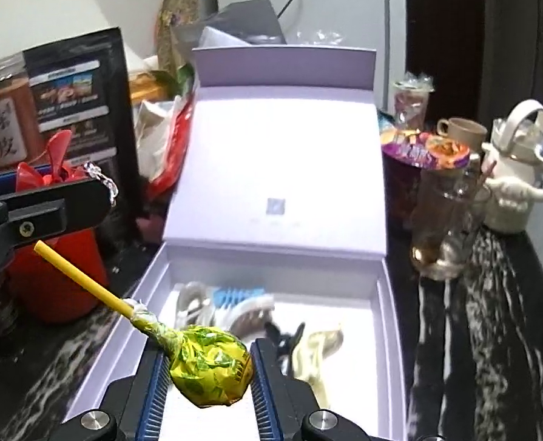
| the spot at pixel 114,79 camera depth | 361mm. |
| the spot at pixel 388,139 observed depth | 495mm. |
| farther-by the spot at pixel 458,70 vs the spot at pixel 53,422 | 2917mm. |
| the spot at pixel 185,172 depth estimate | 401mm. |
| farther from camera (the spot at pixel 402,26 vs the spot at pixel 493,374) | The spot at pixel 402,26. |
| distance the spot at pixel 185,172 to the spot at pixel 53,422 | 288mm. |
